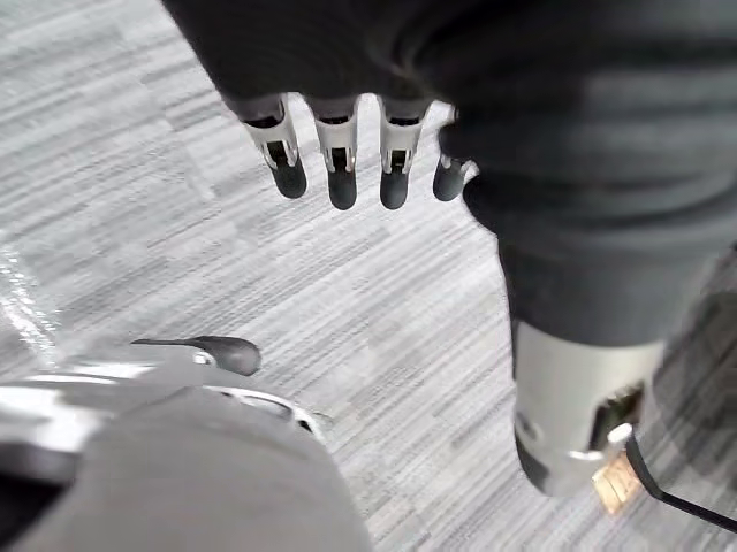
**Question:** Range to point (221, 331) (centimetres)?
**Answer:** Roughly 53.8 centimetres from the viewpoint.

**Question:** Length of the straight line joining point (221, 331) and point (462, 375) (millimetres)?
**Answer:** Close to 451 millimetres.

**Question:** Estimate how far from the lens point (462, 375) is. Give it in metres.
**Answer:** Close to 0.699 metres.

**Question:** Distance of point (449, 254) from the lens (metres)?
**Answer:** Around 0.712 metres.

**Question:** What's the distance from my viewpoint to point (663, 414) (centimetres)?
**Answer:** 89.4 centimetres, roughly.

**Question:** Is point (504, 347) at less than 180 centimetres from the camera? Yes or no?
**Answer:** yes

